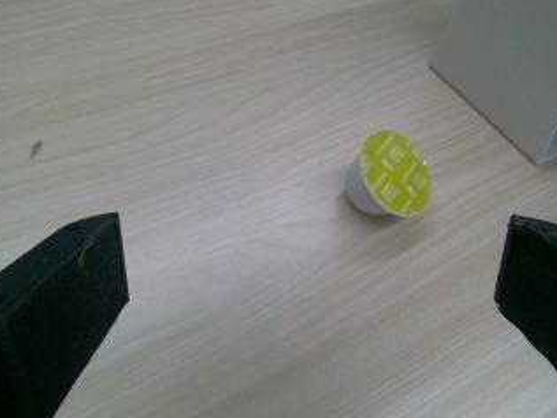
Imagine arms parked at each side of the frame. Which arm, left or right, would need to stretch less to reach the yellow-lidded capsule at [390, 172]?
right
If this image were split down the middle into two tiles, which tile would hold the yellow-lidded capsule at [390, 172], left or right?
right
